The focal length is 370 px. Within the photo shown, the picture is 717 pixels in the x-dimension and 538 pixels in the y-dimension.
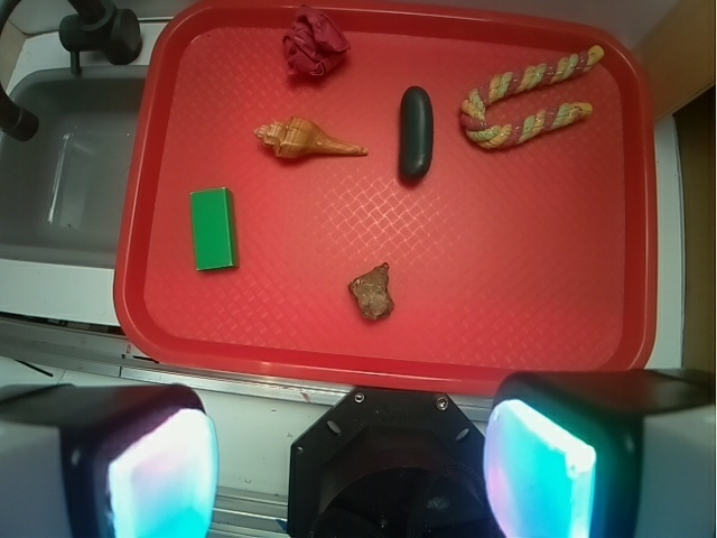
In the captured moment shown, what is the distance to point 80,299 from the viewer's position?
12.76 inches

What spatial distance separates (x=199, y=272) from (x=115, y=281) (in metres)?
0.070

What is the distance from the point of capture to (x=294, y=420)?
11.85 inches

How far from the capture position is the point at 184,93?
0.324 meters

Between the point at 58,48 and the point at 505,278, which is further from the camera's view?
the point at 58,48

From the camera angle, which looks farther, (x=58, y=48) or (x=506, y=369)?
(x=58, y=48)

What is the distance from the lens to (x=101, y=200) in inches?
13.52

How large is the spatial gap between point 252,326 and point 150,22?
32.6 cm

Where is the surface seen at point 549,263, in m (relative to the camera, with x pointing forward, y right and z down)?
(0.293, 0.169, -0.009)

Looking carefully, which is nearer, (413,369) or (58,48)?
(413,369)

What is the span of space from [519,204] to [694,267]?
163 mm

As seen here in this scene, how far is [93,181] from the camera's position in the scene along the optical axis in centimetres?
34.6

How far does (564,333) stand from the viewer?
0.288 m

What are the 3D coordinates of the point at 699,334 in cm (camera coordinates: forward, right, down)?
(27.6, 29.8, 5.0)

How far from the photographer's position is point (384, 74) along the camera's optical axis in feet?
1.032

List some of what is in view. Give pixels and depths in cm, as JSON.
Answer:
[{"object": "red tray", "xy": [638, 224], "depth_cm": 28.5}, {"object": "green block", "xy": [212, 229], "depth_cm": 30.0}]

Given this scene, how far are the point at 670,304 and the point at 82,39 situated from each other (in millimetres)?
574

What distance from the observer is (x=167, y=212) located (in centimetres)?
31.3
